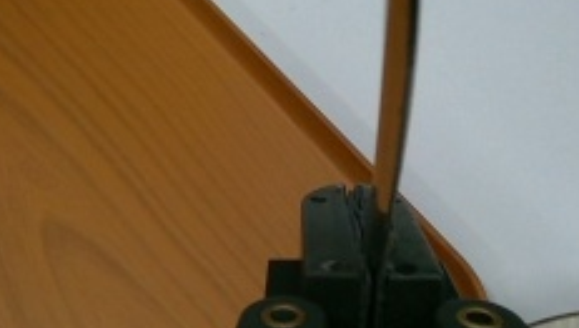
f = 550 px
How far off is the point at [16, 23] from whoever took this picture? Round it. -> 27cm
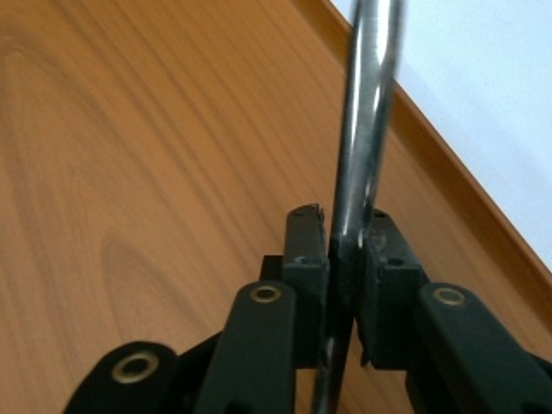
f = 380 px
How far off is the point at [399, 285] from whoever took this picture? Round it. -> 7cm
